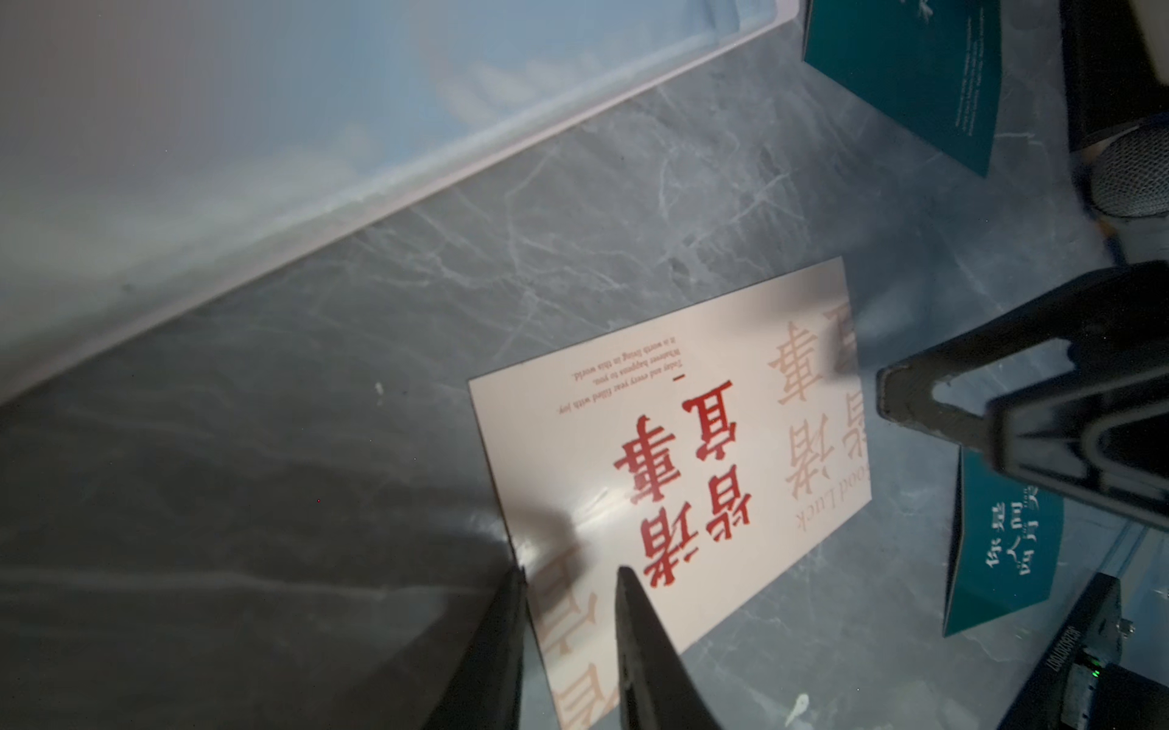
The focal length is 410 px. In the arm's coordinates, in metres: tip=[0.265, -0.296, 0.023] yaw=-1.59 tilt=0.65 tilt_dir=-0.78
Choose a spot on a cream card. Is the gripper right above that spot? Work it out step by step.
Cream card: pixel (676, 439)
Going straight down, the gripper lands at: (557, 574)
Error right in the picture ≈ 0.037 m
Error up in the picture ≈ 0.029 m
Picture right, in the arm's axes = (cos(yaw), sin(yaw)) = (cos(-1.59), sin(-1.59)) = (-0.019, -1.000)
Picture up, in the arm's axes = (-sin(yaw), cos(yaw)) = (1.000, -0.019)
Move = error right * picture right + error up * picture up = 0.037 * (-0.019, -1.000) + 0.029 * (1.000, -0.019) = (0.028, -0.038) m
Goal = tip + move = (0.265, -0.296) + (0.028, -0.038) = (0.293, -0.334) m
Distance to move = sqrt(0.028^2 + (-0.038)^2) = 0.047 m
Lined up (within 0.02 m)? 0.047 >= 0.02, so no
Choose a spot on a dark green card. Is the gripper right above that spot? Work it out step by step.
Dark green card: pixel (915, 54)
Going straight down, the gripper lands at: (557, 574)
Error right in the picture ≈ 0.159 m
Error up in the picture ≈ 0.164 m
Picture right, in the arm's axes = (cos(yaw), sin(yaw)) = (cos(-1.59), sin(-1.59)) = (-0.019, -1.000)
Picture up, in the arm's axes = (-sin(yaw), cos(yaw)) = (1.000, -0.019)
Move = error right * picture right + error up * picture up = 0.159 * (-0.019, -1.000) + 0.164 * (1.000, -0.019) = (0.161, -0.162) m
Goal = tip + move = (0.265, -0.296) + (0.161, -0.162) = (0.426, -0.458) m
Distance to move = sqrt(0.161^2 + (-0.162)^2) = 0.228 m
Lined up (within 0.02 m)? 0.228 >= 0.02, so no
